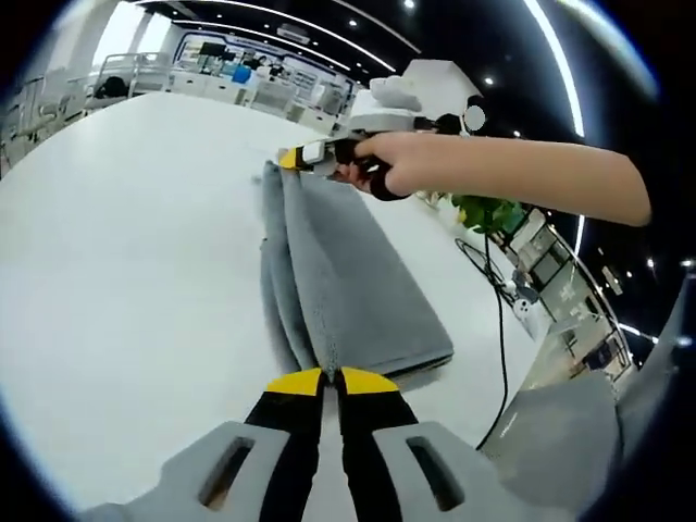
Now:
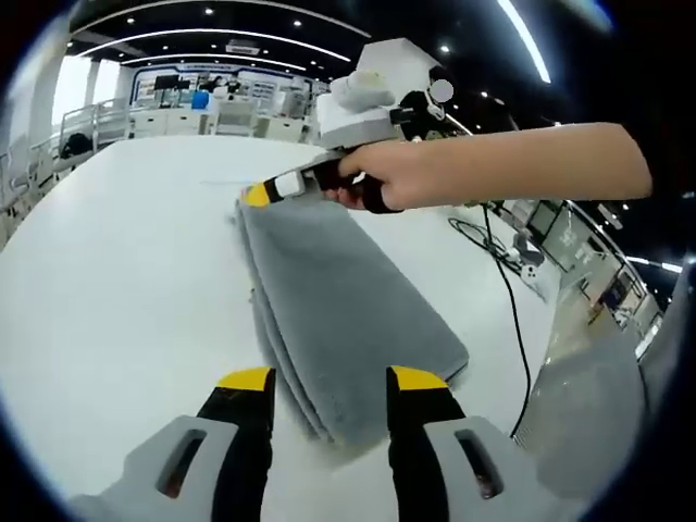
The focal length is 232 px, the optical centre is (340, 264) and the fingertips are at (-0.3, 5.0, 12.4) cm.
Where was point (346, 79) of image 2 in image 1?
[384, 81]
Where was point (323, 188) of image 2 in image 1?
[338, 161]
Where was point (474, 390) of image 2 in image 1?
[453, 385]
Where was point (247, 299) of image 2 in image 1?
[258, 247]
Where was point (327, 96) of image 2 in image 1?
[364, 91]
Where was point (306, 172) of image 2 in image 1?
[329, 145]
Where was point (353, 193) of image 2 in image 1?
[364, 175]
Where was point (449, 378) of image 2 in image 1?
[433, 361]
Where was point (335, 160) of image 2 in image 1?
[354, 140]
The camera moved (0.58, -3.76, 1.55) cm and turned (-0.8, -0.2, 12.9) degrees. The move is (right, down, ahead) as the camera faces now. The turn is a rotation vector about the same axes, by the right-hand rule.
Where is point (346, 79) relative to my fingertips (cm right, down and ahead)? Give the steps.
Same point in image 1: (384, 81)
Lens distortion: too large to triangulate
Depth by eye ≈ 16.3 cm
Right of the camera ≈ 0.5 cm
Down from the camera ≈ -17.0 cm
Offset = (right, down, depth) - fingertips = (0.5, -17.0, 16.3) - (-0.3, 5.0, 12.4) = (0.8, -22.0, 3.9) cm
Between the fingers? no
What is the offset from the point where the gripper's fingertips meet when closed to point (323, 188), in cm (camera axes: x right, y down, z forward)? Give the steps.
Same point in image 1: (338, 161)
Lens distortion: too large to triangulate
Depth by eye ≈ 22.1 cm
Right of the camera ≈ -1.7 cm
Down from the camera ≈ -7.5 cm
Offset = (right, down, depth) - fingertips = (-1.7, -7.5, 22.1) - (-0.3, 5.0, 12.4) = (-1.4, -12.5, 9.7) cm
Between the fingers? no
